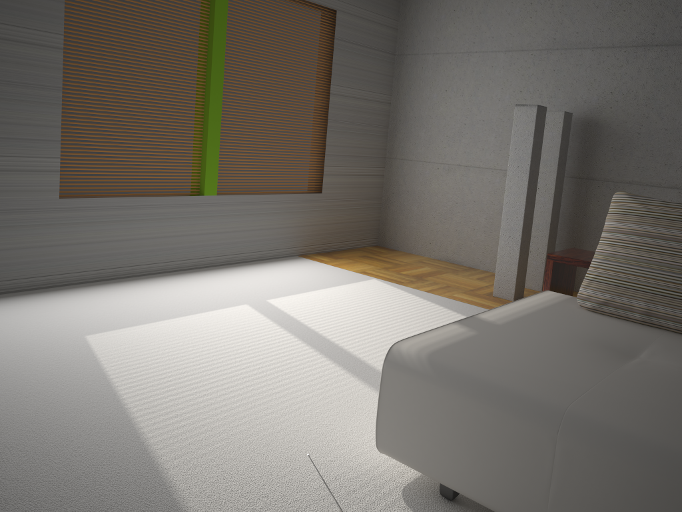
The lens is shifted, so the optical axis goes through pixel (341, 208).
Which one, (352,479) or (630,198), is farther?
(630,198)

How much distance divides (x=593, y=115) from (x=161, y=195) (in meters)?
4.04

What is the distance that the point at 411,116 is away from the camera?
689 centimetres

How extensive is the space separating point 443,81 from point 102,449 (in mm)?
5325

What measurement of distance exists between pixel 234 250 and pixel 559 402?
4129 millimetres

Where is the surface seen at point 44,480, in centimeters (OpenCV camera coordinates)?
(-104, 95, 207)

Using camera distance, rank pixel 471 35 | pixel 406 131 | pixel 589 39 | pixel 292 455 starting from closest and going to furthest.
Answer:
pixel 292 455, pixel 589 39, pixel 471 35, pixel 406 131

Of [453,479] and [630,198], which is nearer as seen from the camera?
[453,479]

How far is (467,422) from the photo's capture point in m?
1.99

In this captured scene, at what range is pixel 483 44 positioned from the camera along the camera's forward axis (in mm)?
6252

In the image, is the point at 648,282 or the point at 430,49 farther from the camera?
the point at 430,49

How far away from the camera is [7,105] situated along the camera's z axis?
13.0 feet

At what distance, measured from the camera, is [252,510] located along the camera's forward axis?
6.56ft

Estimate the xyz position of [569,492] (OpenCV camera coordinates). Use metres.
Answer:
(0.68, 0.85, 1.76)

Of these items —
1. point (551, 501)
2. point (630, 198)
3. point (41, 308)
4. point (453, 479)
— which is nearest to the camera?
point (551, 501)

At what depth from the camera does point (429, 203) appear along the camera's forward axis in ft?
22.2

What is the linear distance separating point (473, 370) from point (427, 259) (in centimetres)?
464

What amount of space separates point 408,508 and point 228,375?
4.27 ft

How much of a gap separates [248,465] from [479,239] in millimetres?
4538

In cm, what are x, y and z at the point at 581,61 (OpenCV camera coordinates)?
(228, -139, 558)

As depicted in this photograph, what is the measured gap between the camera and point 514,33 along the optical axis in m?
6.02

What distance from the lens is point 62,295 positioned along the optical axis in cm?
419

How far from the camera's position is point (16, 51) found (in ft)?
13.0
